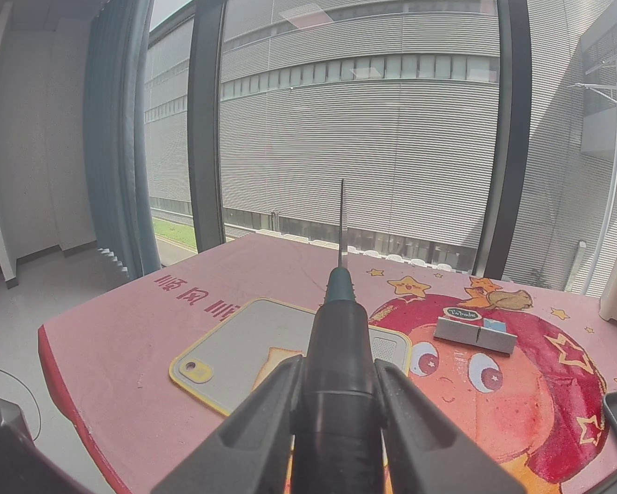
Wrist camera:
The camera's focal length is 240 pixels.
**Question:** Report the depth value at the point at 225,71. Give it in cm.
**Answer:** 118.6 centimetres.

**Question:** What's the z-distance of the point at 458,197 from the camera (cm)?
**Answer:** 80.1 centimetres.

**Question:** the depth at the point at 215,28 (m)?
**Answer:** 1.048 metres.

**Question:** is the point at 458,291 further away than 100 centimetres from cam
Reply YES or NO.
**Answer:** NO.

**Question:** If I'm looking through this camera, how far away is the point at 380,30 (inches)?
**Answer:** 28.0 inches.

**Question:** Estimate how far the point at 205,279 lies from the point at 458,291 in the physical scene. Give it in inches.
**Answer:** 19.6 inches.

